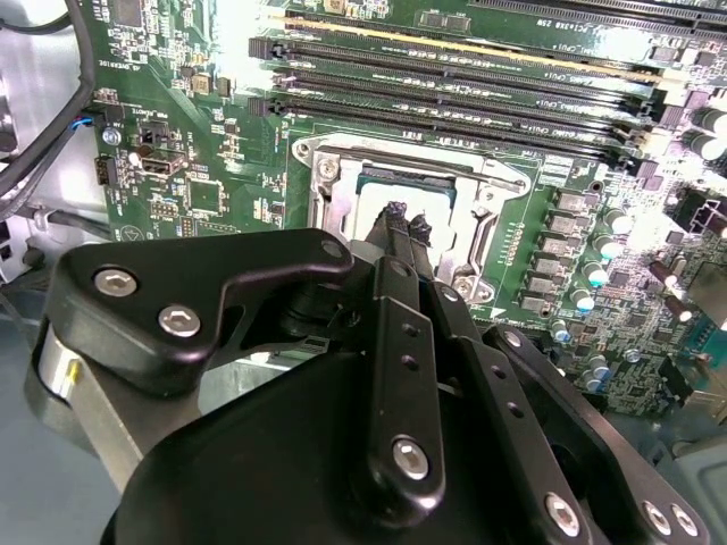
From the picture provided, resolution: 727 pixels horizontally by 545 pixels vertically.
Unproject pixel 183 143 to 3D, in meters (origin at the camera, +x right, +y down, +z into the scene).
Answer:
(-0.079, -0.057, 0.200)

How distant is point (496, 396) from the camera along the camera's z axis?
83mm

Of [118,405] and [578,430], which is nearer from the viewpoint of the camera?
[118,405]

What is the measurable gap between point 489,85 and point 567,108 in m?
0.032

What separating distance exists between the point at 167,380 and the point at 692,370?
0.795 ft

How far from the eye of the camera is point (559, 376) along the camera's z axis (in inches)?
4.40

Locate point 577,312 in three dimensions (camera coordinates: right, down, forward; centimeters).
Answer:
(10.6, 2.1, 22.0)

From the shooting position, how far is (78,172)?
0.751 feet

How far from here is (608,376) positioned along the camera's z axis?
0.769 ft

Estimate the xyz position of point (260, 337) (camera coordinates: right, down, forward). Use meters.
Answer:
(-0.023, 0.015, 0.101)

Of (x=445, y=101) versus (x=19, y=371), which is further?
(x=19, y=371)

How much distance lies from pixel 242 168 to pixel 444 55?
0.098 metres

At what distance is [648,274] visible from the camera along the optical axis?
0.206 meters

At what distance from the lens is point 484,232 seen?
201 millimetres

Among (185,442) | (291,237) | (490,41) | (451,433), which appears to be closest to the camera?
(185,442)

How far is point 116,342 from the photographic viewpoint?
0.067 metres

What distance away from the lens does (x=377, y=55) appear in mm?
171

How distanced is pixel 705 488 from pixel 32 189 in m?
0.288

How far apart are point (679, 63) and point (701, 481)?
16.7 cm

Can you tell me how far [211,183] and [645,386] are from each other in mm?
245

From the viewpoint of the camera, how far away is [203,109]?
0.629 feet

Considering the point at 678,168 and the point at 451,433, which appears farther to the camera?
the point at 678,168

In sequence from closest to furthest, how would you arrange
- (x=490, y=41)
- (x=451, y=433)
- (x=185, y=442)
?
(x=185, y=442), (x=451, y=433), (x=490, y=41)
